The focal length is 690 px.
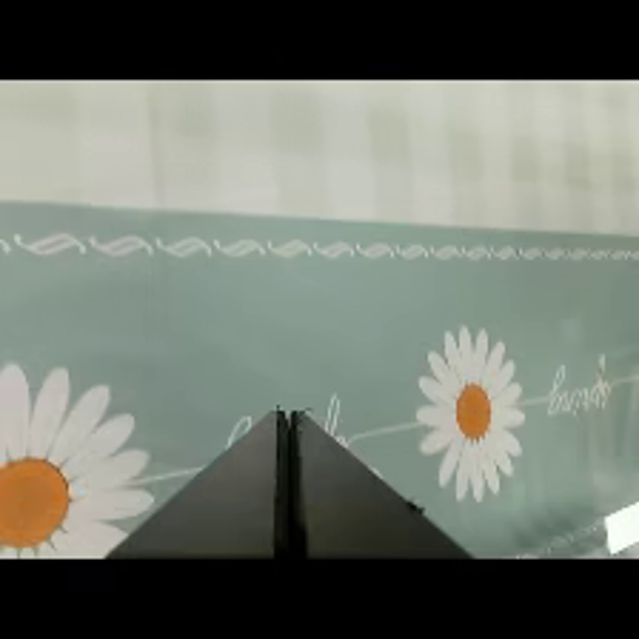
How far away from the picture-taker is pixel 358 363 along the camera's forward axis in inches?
16.79

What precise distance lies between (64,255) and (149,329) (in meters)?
0.055

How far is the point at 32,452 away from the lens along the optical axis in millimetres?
305

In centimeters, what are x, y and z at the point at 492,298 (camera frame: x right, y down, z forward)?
(14.5, -2.4, 51.2)

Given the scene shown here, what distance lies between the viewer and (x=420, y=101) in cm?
48.1

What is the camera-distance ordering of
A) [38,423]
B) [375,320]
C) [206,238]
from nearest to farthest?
[38,423], [206,238], [375,320]

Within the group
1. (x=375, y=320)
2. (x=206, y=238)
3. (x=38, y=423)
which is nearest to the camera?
(x=38, y=423)

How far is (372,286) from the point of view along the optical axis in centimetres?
44.0

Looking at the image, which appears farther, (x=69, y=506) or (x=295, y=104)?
(x=295, y=104)

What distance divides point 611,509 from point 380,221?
33.7cm

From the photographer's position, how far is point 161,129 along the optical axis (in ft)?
1.171

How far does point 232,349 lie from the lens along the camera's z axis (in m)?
0.373

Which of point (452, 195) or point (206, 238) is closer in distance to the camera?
point (206, 238)

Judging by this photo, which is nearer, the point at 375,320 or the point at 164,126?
the point at 164,126

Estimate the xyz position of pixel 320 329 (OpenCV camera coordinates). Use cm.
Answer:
(1.4, -0.1, 41.1)

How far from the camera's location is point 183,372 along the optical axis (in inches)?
13.94

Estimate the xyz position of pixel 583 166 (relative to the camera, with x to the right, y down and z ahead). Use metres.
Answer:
(0.252, -0.145, 0.604)

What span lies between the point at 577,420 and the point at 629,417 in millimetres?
82

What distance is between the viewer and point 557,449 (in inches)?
21.51

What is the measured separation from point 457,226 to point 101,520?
1.040 feet

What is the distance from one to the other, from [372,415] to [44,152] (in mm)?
241

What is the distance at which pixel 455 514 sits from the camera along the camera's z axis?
1.527ft

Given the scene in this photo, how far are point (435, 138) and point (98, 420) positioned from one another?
309 mm
